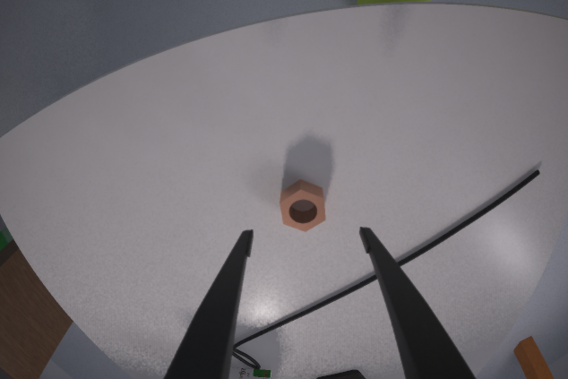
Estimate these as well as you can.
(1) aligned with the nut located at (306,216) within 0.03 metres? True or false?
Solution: True
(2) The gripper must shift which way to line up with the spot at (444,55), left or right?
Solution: Right
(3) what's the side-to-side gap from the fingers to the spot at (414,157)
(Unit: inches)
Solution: Right 3.4 inches
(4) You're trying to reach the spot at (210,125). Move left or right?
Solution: Left
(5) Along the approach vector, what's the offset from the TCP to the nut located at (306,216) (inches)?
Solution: 1.7 inches
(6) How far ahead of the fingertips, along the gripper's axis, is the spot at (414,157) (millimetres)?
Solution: 50 millimetres
